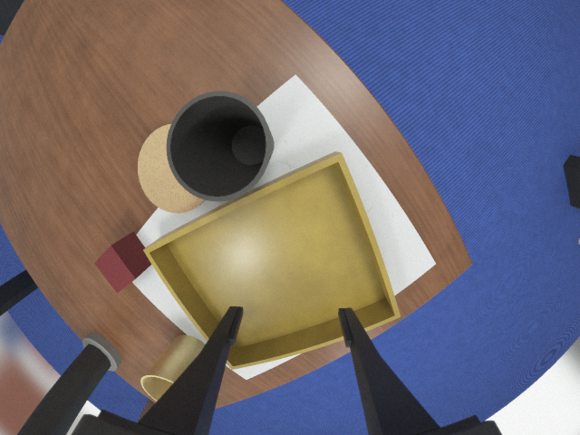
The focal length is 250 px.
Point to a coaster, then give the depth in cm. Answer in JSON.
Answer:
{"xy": [161, 176], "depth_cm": 25.0}

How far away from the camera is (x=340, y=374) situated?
1575mm

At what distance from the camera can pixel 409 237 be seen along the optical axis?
0.264 m

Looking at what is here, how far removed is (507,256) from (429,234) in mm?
1702

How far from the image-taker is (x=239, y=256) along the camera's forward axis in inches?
10.80

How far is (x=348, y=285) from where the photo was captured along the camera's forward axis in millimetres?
280

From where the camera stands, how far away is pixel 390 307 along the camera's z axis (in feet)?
0.868

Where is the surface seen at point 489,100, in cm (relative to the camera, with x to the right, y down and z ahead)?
(114.5, -67.3, 99.9)

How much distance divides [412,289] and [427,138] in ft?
3.586

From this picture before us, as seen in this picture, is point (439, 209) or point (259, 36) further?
point (439, 209)

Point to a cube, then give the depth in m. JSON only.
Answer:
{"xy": [123, 262], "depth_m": 0.236}

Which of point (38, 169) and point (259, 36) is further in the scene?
point (38, 169)

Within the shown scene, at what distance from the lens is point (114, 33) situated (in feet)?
0.666

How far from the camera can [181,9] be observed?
19.8 centimetres

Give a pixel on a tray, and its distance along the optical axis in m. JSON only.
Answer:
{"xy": [280, 264], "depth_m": 0.275}

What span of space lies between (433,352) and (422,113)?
1687 mm

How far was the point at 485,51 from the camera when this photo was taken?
35.85 inches

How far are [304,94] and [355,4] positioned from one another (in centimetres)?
121.6

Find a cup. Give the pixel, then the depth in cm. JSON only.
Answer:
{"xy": [218, 146], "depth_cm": 20.8}

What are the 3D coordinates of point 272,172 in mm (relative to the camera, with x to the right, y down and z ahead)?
(-18, -45, 250)

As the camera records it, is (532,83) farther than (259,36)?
Yes
